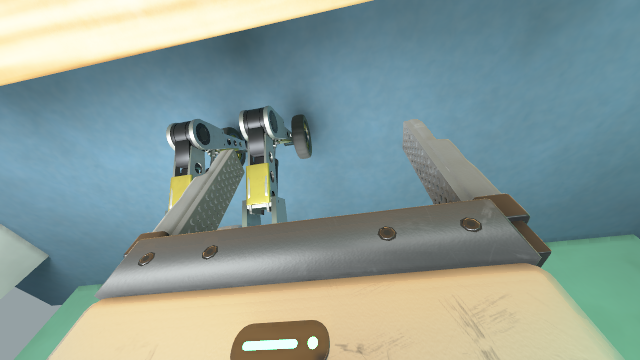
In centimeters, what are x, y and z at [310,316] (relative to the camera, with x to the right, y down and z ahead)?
(-0.2, 2.8, 4.6)

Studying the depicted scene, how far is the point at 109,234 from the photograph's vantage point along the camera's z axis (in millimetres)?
1705

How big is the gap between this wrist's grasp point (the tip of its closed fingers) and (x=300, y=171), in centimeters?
118.3

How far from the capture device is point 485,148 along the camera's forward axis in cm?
122.0

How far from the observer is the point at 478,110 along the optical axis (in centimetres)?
109.5

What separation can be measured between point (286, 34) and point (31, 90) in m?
1.254

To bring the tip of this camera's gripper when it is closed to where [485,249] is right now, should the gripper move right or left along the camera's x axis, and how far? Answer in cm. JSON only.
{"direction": "right", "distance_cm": 3.9}

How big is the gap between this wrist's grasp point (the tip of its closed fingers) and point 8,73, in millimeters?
503

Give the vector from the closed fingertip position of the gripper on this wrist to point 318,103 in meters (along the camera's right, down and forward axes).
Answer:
(-0.006, -0.349, 0.934)

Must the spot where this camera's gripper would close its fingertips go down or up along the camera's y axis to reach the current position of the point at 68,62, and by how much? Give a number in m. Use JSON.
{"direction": "up", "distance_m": 0.145}

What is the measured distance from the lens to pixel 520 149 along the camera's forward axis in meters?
1.221

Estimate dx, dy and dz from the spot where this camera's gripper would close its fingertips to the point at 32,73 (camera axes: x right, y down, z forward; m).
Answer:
(-0.417, -0.134, 0.176)

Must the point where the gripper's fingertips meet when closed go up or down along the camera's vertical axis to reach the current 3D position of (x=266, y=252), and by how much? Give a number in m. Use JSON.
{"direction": "down", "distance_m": 0.041}

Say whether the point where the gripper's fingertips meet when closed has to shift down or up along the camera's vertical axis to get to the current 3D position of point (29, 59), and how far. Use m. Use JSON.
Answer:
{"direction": "up", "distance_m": 0.148}

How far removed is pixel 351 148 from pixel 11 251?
2.620m

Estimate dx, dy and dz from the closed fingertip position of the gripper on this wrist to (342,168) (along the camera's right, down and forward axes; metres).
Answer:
(0.133, -0.046, 1.161)

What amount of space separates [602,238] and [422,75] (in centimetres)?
194.8

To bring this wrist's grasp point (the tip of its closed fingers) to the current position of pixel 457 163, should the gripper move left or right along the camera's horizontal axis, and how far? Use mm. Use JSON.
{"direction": "right", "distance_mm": 60}

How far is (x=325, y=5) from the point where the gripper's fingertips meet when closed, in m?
0.230

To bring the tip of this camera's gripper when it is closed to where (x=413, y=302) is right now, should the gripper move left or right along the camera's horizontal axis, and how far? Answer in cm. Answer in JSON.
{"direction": "right", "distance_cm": 2.0}
